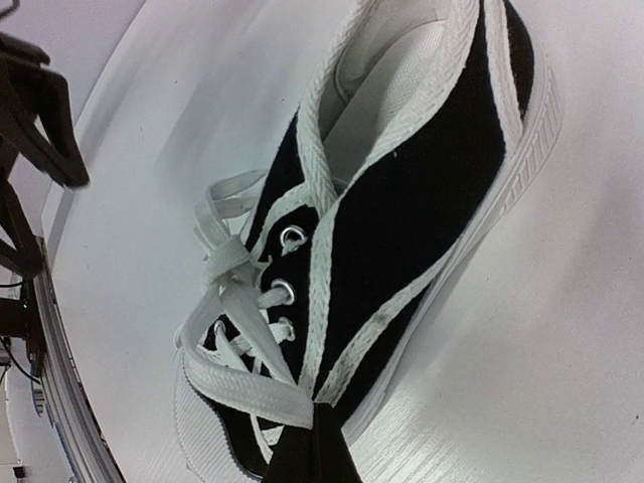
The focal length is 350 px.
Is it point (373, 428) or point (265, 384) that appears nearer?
point (265, 384)

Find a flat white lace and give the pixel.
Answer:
(236, 374)

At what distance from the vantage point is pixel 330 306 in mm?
88

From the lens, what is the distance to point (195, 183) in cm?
23.5

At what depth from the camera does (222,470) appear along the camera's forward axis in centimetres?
12.4

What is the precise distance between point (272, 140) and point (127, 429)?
267 millimetres

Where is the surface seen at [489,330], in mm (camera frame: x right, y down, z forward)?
(67, 34, 118)

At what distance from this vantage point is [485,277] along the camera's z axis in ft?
0.403

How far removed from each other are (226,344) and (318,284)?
0.189ft

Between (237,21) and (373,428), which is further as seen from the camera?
(237,21)

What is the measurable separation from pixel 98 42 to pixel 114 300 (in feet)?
1.581

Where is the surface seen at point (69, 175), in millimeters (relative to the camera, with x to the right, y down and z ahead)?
(-105, -28, 120)

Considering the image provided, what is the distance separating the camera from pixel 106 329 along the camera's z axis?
11.11 inches

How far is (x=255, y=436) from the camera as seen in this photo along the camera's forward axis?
116 mm

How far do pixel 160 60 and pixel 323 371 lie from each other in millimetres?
383

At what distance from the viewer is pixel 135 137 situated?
1.039ft

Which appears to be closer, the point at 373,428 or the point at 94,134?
the point at 373,428

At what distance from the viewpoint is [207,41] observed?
0.277 metres
